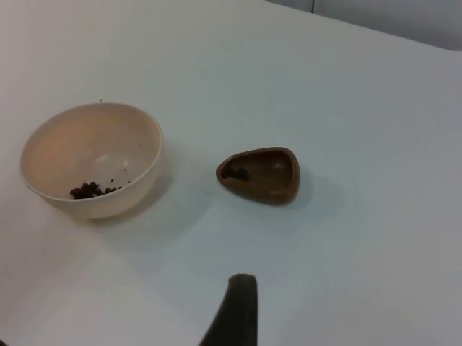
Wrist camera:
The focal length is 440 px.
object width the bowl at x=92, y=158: 14.3cm
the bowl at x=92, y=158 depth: 52.7cm
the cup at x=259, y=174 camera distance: 50.7cm
